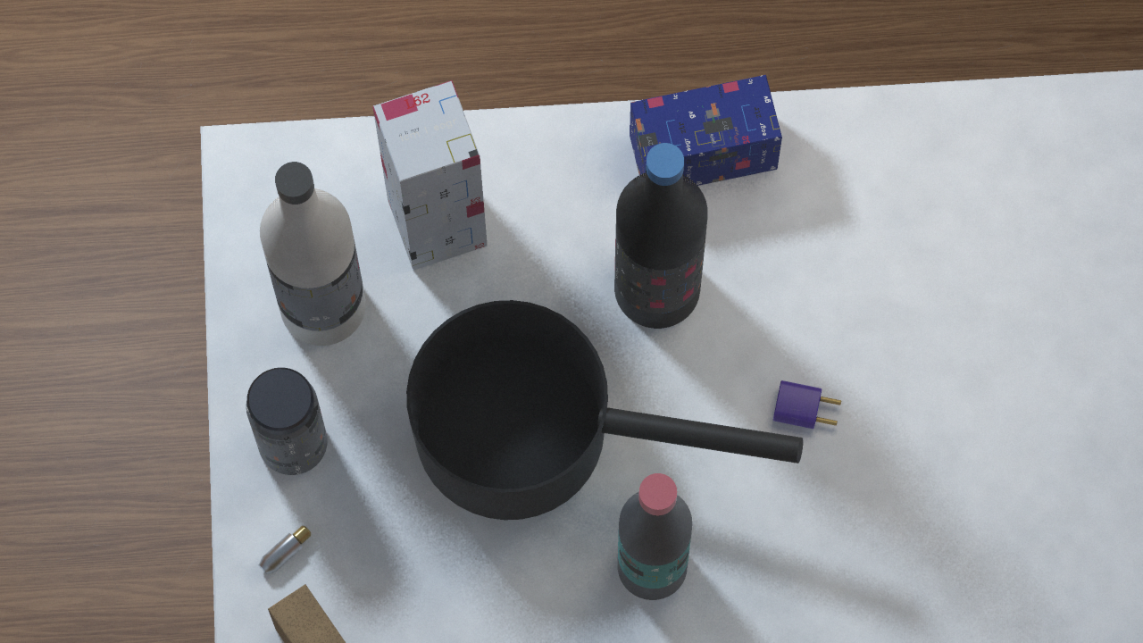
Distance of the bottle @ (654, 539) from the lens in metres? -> The bottle @ (654, 539) sits about 2.61 metres away.
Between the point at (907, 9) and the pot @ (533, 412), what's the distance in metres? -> They're about 1.31 metres apart.
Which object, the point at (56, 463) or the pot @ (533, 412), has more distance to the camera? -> I think the point at (56, 463).
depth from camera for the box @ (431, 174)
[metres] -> Around 2.67 metres.
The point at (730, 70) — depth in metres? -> 3.93 metres from the camera.
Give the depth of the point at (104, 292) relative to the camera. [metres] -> Its depth is about 3.84 metres.
